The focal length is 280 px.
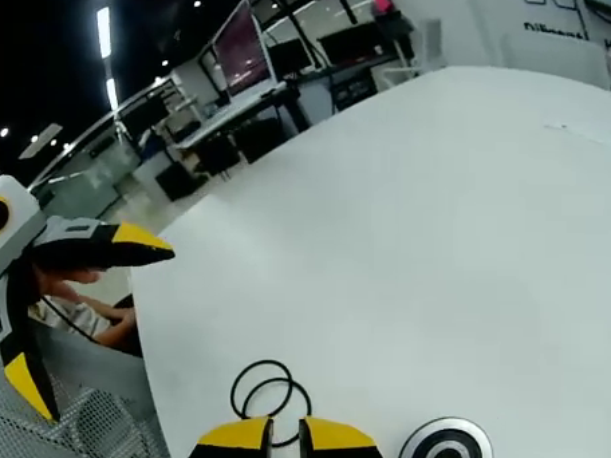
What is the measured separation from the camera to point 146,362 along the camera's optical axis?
0.21 m

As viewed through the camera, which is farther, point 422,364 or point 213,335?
point 213,335

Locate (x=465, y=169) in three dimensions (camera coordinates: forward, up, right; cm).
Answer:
(26.1, 6.9, 16.8)

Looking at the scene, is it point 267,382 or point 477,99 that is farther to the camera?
point 477,99

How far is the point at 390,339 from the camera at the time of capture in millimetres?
152

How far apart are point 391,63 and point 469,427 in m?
2.39

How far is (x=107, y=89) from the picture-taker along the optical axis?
11.233 ft

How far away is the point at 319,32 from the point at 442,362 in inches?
162.88

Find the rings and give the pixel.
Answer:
[269, 401]

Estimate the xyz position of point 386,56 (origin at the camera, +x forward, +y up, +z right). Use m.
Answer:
(1.917, 1.410, 0.658)

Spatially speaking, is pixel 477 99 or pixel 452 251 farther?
pixel 477 99

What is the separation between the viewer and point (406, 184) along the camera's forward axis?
0.28 meters

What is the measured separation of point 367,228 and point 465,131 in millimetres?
236

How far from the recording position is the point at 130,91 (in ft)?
13.14

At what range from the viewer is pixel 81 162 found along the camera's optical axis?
12.577 ft

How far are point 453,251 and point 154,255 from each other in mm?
209

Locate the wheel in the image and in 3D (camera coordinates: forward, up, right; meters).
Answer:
(445, 457), at (0.075, -0.087, 0.059)

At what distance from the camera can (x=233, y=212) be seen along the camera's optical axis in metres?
0.39

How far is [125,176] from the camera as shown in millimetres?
4322
